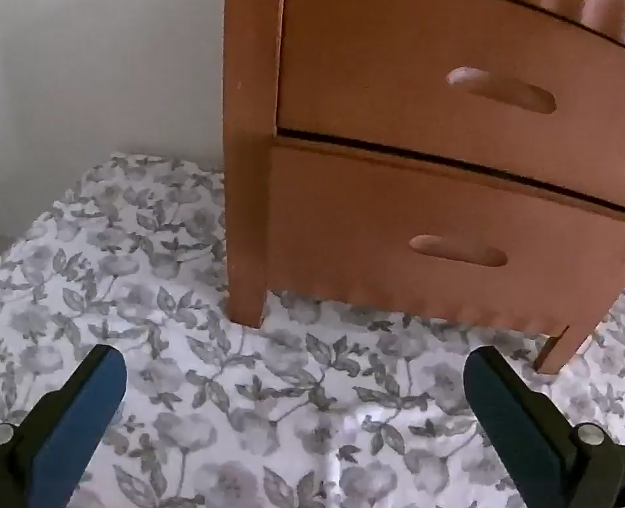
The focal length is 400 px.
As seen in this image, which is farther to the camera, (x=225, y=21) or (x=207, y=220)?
(x=207, y=220)

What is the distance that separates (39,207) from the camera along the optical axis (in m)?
1.021

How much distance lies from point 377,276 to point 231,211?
163mm

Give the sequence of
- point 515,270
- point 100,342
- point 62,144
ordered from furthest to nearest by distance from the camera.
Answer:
point 62,144 > point 100,342 > point 515,270

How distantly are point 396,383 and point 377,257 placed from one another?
0.576 ft

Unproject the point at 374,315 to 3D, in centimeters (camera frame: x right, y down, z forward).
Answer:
(8.6, 8.5, 54.3)

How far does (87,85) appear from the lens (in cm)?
73.8

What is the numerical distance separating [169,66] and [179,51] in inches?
1.54

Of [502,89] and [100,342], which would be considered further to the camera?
[100,342]

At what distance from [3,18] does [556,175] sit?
45.63 inches

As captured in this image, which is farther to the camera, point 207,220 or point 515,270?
point 207,220

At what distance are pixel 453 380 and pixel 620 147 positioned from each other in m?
0.337

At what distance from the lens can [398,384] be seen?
46.3 cm

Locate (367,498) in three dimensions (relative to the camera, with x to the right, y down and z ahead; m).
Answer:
(0.060, 0.252, 0.355)

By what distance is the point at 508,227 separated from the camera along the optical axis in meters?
0.337

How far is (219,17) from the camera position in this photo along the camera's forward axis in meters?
0.614

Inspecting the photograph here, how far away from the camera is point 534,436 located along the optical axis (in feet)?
0.241

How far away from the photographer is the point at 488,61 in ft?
0.880

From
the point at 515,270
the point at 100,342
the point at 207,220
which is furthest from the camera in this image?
the point at 207,220

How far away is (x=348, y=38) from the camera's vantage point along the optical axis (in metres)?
0.279

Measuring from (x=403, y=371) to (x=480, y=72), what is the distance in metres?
0.354

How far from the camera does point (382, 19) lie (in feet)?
0.866

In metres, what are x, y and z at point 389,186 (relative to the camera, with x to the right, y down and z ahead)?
(0.066, -0.057, 0.334)
